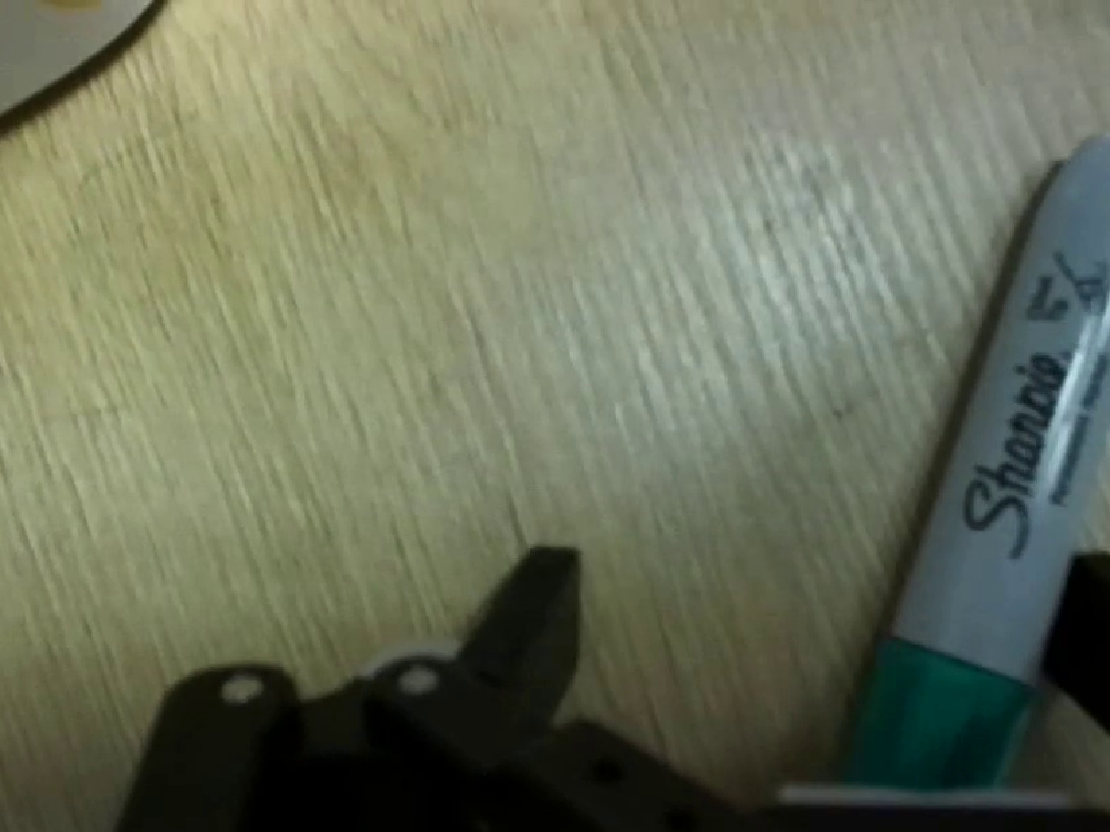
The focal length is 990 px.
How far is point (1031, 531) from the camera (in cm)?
14.6
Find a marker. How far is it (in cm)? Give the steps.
Position in the image: (950, 687)
Edge pixels: (954, 444), (1091, 487)
Size in the image = sqrt((1091 - 954)**2 + (487 - 444)**2) = 144 px
Physical size ~ 2.1 cm
Distance from the camera = focal length * physical size / size in the image = 990 * 2.1 / 144 = 14.4 cm
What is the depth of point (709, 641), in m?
0.160
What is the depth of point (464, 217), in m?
0.164
